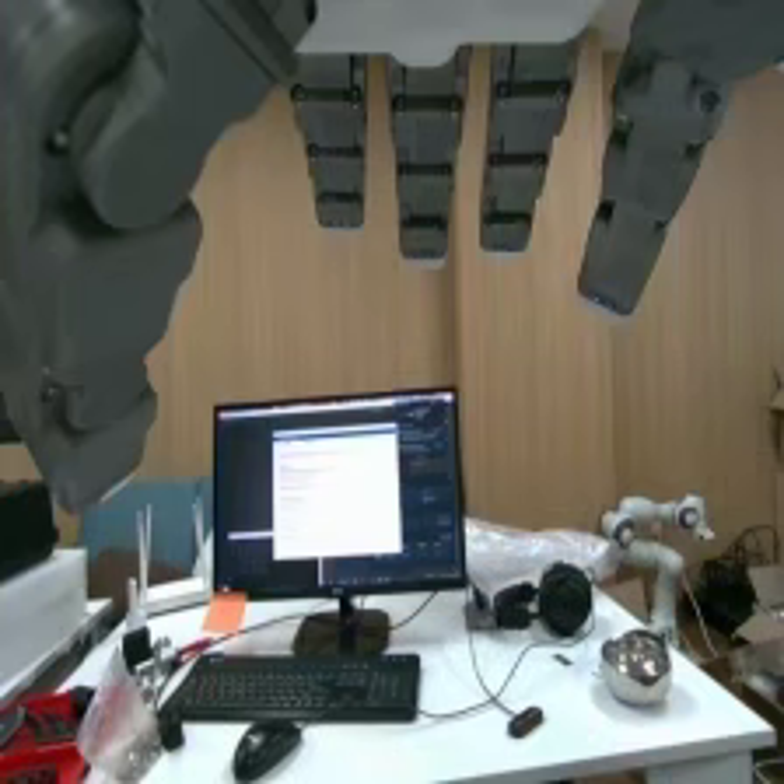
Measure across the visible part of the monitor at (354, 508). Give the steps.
Physical size ≈ 52.7 cm
Edges: (215, 517), (459, 503)
Size in the image = √((459 - 215)² + (517 - 503)²) = 244 px
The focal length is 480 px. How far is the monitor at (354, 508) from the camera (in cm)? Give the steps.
Depth = focal length × physical size / size in the image = 480 × 52.7 / 244 = 103.7 cm
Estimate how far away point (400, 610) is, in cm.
112.6
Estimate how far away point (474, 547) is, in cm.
105.6
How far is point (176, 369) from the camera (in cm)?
265.9
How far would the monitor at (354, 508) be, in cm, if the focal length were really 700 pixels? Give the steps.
Depth = focal length × physical size / size in the image = 700 × 52.7 / 244 = 151.2 cm
